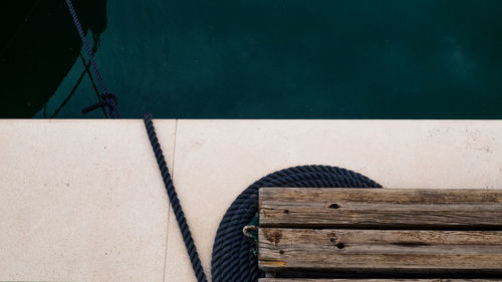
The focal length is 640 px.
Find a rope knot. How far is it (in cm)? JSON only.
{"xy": [105, 102], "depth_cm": 214.1}
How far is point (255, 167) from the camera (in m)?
1.85
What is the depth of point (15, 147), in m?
1.86
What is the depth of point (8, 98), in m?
2.88
